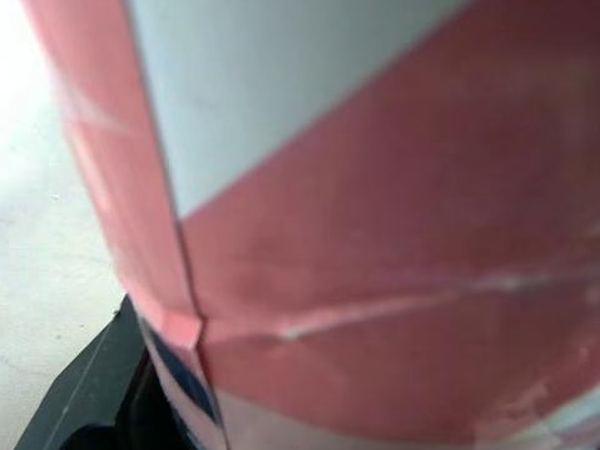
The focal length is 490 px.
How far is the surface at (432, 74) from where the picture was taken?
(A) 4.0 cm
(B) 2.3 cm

(A) 4.0 cm

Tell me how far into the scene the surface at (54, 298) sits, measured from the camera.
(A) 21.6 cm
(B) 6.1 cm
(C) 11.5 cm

(C) 11.5 cm

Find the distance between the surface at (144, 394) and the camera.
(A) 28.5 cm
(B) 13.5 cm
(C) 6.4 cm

(C) 6.4 cm

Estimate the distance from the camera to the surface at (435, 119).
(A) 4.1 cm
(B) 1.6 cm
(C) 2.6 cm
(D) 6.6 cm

(A) 4.1 cm

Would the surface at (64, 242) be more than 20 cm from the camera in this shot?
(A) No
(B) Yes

(A) No

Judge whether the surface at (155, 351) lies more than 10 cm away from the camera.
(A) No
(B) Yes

(A) No

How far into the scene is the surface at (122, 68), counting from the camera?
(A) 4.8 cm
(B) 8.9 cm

(A) 4.8 cm

